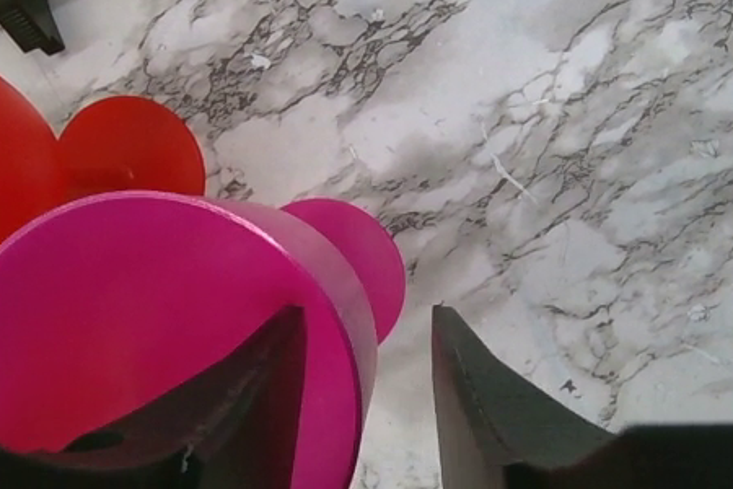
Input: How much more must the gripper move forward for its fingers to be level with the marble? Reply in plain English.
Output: The along-axis distance from the fingertips to the marble works out to 14.8 centimetres.
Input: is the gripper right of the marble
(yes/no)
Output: no
